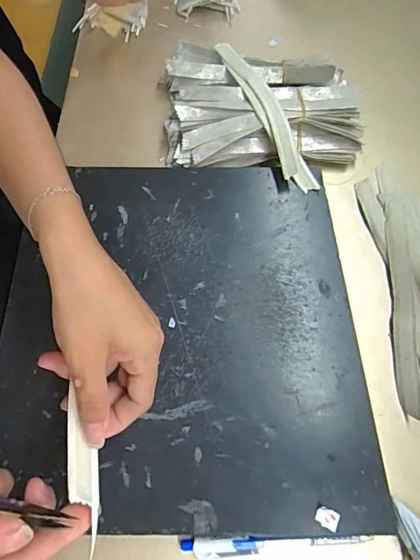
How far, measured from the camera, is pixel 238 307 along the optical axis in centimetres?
35.8

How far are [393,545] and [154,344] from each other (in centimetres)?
24.0

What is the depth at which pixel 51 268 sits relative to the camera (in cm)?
23.7

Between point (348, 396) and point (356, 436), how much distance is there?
27 mm

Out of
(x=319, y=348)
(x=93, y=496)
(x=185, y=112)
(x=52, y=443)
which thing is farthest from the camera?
(x=185, y=112)

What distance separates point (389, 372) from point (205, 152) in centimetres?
26.5

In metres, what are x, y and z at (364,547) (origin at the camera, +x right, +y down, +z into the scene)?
(0.109, 0.186, 0.342)

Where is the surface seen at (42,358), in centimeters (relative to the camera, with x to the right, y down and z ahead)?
(-11.4, 5.0, 26.8)

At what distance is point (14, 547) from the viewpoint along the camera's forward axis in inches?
9.22

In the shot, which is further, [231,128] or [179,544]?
[231,128]

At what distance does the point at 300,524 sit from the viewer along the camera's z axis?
1.048 feet

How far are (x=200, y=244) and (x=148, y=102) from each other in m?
0.211

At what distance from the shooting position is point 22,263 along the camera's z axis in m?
0.349

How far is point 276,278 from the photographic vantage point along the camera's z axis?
369 millimetres

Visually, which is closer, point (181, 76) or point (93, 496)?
point (93, 496)

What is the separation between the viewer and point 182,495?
1.039 feet

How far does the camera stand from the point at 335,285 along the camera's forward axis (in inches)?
14.71

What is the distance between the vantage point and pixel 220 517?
12.41 inches

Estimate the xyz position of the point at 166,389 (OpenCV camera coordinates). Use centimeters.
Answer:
(-3.7, 8.3, 33.5)

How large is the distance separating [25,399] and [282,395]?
0.204 metres

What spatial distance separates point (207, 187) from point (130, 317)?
0.190m

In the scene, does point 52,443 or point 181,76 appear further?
point 181,76

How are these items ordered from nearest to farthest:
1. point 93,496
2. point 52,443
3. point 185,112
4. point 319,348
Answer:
point 93,496
point 52,443
point 319,348
point 185,112
